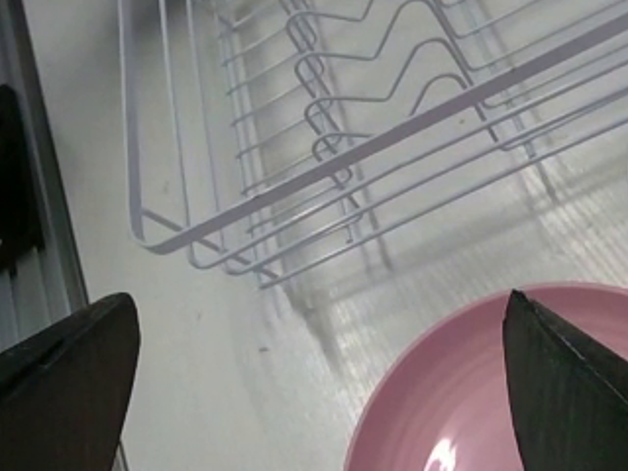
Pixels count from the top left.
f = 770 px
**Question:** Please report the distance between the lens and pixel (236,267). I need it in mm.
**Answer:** approx. 497 mm

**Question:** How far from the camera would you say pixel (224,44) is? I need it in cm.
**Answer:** approx. 60.4 cm

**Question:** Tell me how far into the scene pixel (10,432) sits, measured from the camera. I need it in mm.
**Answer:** approx. 98 mm

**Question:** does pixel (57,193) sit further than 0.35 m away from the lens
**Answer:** yes

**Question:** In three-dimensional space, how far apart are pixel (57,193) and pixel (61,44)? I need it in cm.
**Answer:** approx. 17.9 cm

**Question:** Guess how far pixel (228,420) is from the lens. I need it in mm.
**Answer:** approx. 449 mm

